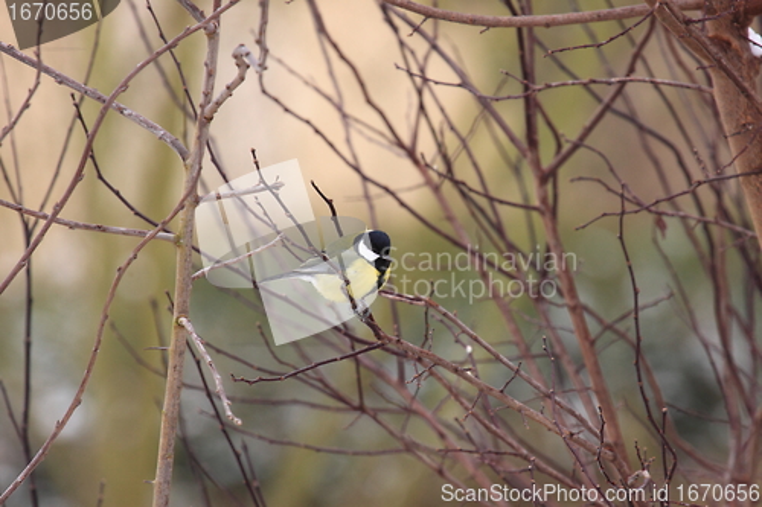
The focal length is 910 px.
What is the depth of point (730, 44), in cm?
83.2
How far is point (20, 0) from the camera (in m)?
1.060
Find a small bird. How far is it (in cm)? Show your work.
Pixel: (352, 264)
Edge pixels: (259, 282), (389, 253)
Span in the image = sqrt((389 - 259)**2 + (282 - 253)**2) = 133 px
Real span ~ 14.0 cm
Distance = focal length * real span / span in the image = 910 * 14.0 / 133 = 95.8 cm
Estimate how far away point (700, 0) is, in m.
0.822
